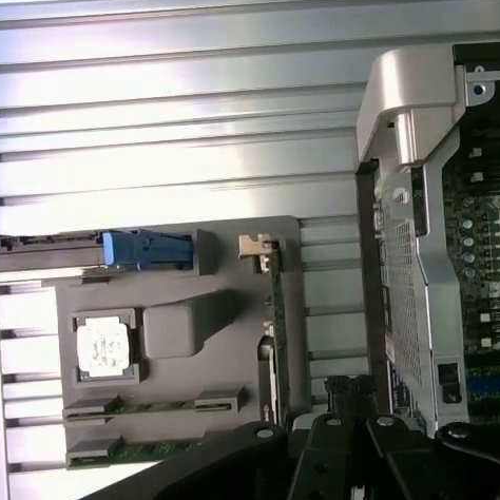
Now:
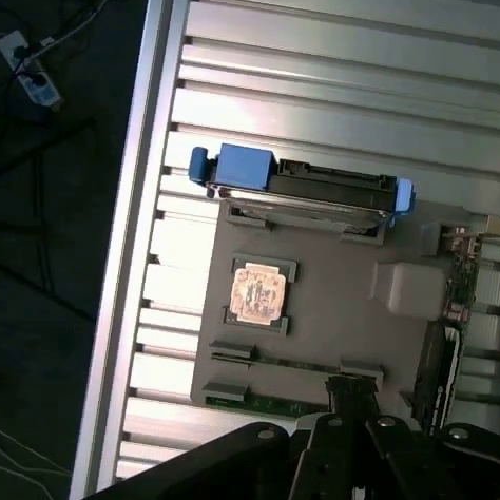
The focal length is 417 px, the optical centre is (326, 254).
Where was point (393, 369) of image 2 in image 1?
[256, 389]
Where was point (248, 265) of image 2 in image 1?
[88, 321]
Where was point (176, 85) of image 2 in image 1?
out of view
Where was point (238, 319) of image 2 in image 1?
[91, 375]
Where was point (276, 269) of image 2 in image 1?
[116, 319]
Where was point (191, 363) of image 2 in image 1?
[62, 426]
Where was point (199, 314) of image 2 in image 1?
[60, 378]
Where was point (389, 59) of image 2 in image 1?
[188, 88]
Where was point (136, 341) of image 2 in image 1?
[6, 417]
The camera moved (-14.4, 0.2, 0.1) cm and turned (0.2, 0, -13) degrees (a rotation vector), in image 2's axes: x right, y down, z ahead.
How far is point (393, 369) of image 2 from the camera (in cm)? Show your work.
In image 1: (256, 389)
Lens distortion: small
Without the rotation = (256, 389) rotated by (-0.2, 0, 13) degrees = (227, 371)
Parallax in x = 227 - 393 = -166 px
Pixels from centre = 227 - 326 = -99 px
Depth = (focal length · move right - pixels from centre · move ahead) / parallax = (417 · (-14.4) - (-99) · 0.1) / (-166) = (-6004.8 - (-9.9)) / (-166) = -5994.9 / (-166) = 36.1 cm
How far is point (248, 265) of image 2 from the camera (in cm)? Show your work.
In image 1: (88, 321)
Lens distortion: small
Without the rotation = (88, 321) rotated by (-0.2, 0, 13) degrees = (79, 267)
Parallax in x = 79 - 248 = -169 px
Pixels from centre = 79 - 326 = -247 px
Depth = (focal length · move right - pixels from centre · move ahead) / parallax = (417 · (-14.4) - (-247) · 0.1) / (-169) = (-6004.8 - (-24.7)) / (-169) = -5980.1 / (-169) = 35.4 cm
